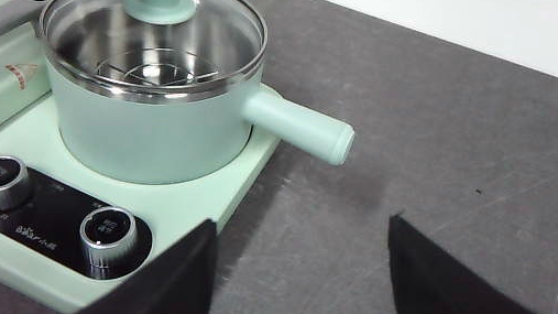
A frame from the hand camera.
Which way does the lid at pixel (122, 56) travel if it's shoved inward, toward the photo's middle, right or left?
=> right
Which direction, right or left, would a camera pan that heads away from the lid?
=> right
